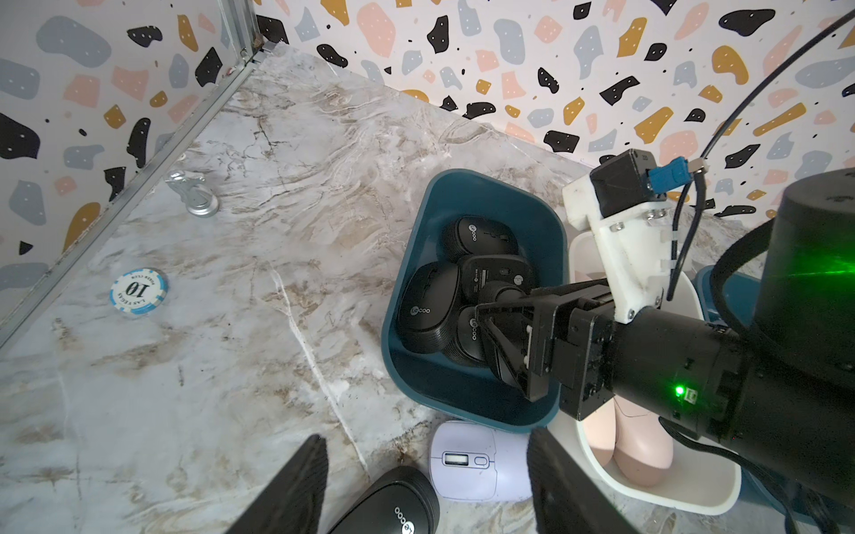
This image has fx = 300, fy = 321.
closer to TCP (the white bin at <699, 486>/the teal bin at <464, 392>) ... The teal bin
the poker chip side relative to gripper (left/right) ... Left
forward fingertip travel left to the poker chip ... 17.8 centimeters
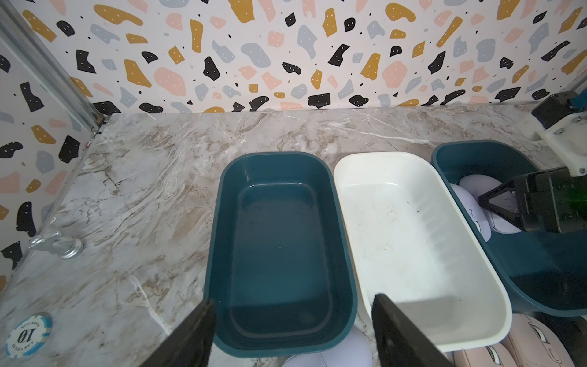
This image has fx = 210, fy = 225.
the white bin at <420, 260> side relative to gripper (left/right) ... Right
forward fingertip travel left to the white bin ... 16.6 centimeters
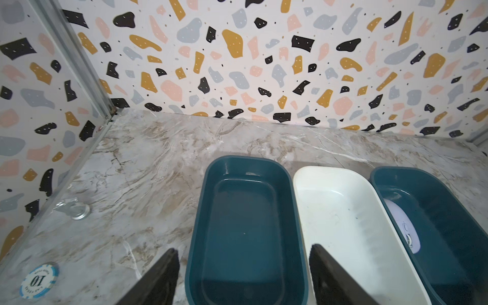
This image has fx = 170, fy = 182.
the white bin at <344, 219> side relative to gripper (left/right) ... Right
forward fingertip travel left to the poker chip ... 8.6 centimeters
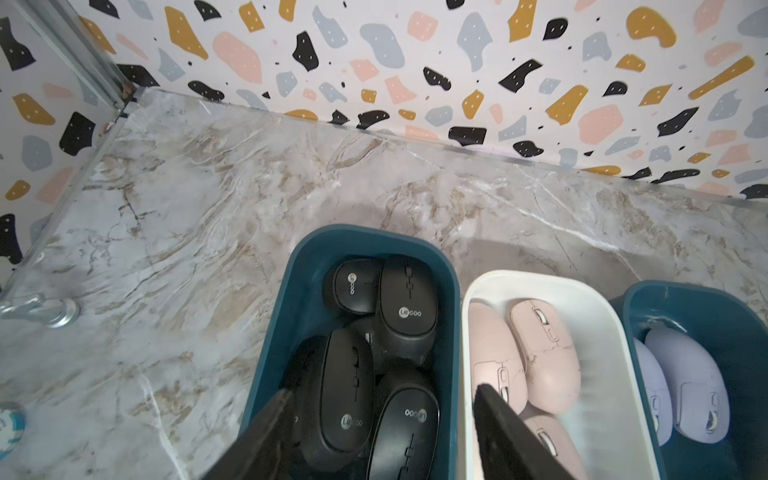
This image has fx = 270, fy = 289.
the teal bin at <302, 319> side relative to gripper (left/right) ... Left
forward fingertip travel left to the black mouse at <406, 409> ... 8.0 centimeters
